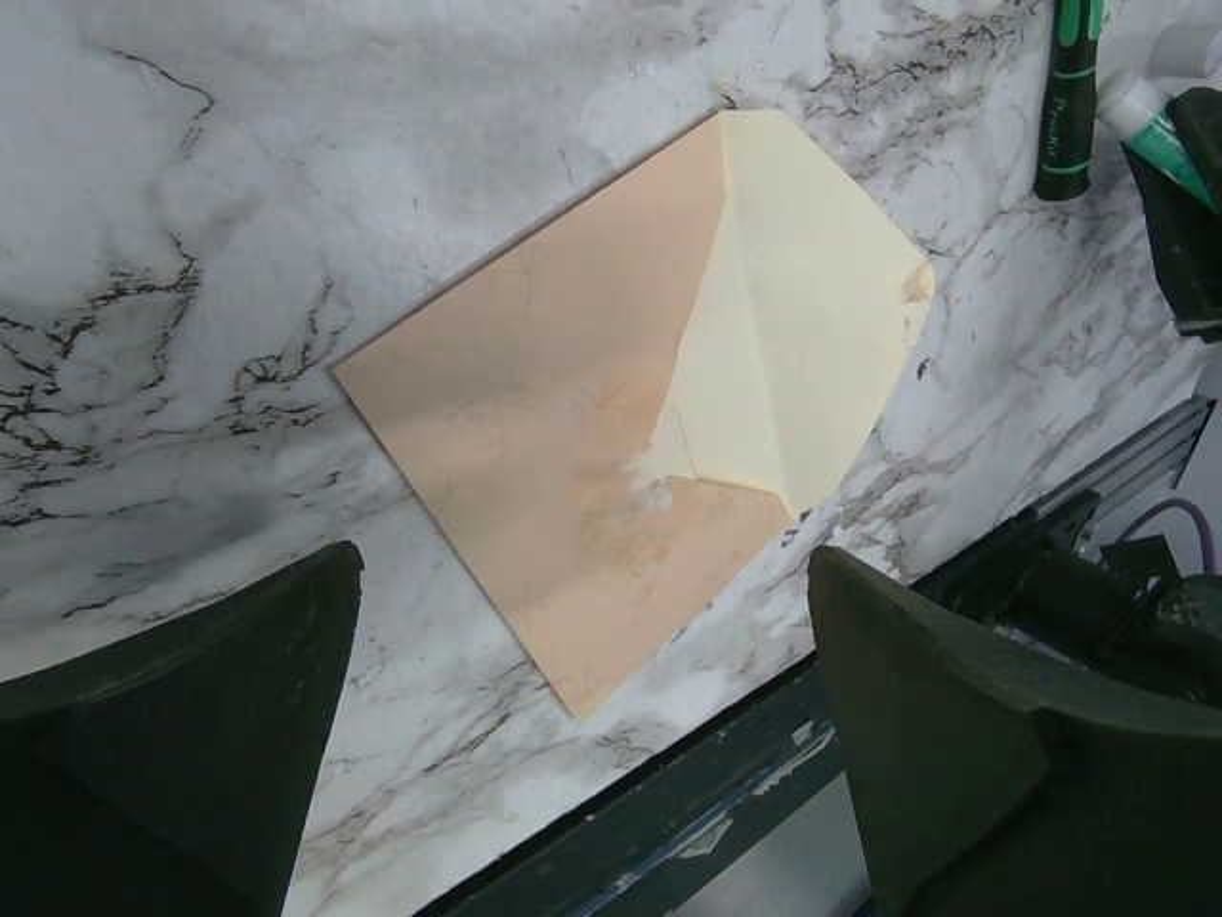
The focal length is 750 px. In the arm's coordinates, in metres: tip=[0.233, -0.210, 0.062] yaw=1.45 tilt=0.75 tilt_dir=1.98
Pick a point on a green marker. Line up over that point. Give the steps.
Green marker: pixel (1066, 125)
Where the gripper would land: (462, 466)
Offset right in the image ~ 0.248 m
Offset up in the image ~ 0.065 m
Image right, in the arm's axes = (cos(yaw), sin(yaw)) = (cos(1.45), sin(1.45)) = (0.121, 0.993)
Image up, in the arm's axes = (-sin(yaw), cos(yaw)) = (-0.993, 0.121)
Move = offset right * image right + offset up * image up = 0.248 * (0.121, 0.993) + 0.065 * (-0.993, 0.121) = (-0.035, 0.254) m
Target = tip + move = (0.233, -0.210) + (-0.035, 0.254) = (0.198, 0.044) m
Distance to move = sqrt((-0.035)**2 + 0.254**2) = 0.256 m
Lined up already (within 0.02 m)? 0.256 >= 0.02, so no
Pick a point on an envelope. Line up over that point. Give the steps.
Envelope: pixel (613, 411)
Where the gripper would land: (462, 466)
Offset right in the image ~ 0.047 m
Offset up in the image ~ 0.002 m
Image right, in the arm's axes = (cos(yaw), sin(yaw)) = (cos(1.45), sin(1.45)) = (0.121, 0.993)
Image up, in the arm's axes = (-sin(yaw), cos(yaw)) = (-0.993, 0.121)
Move = offset right * image right + offset up * image up = 0.047 * (0.121, 0.993) + 0.002 * (-0.993, 0.121) = (0.004, 0.047) m
Target = tip + move = (0.233, -0.210) + (0.004, 0.047) = (0.237, -0.163) m
Distance to move = sqrt(0.004**2 + 0.047**2) = 0.047 m
Lined up already (within 0.02 m)? 0.047 >= 0.02, so no
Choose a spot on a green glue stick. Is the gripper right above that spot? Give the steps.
Green glue stick: pixel (1131, 100)
Where the gripper would land: (462, 466)
Offset right in the image ~ 0.277 m
Offset up in the image ~ 0.073 m
Image right, in the arm's axes = (cos(yaw), sin(yaw)) = (cos(1.45), sin(1.45)) = (0.121, 0.993)
Image up, in the arm's axes = (-sin(yaw), cos(yaw)) = (-0.993, 0.121)
Move = offset right * image right + offset up * image up = 0.277 * (0.121, 0.993) + 0.073 * (-0.993, 0.121) = (-0.039, 0.284) m
Target = tip + move = (0.233, -0.210) + (-0.039, 0.284) = (0.194, 0.074) m
Distance to move = sqrt((-0.039)**2 + 0.284**2) = 0.287 m
Lined up (within 0.02 m)? 0.287 >= 0.02, so no
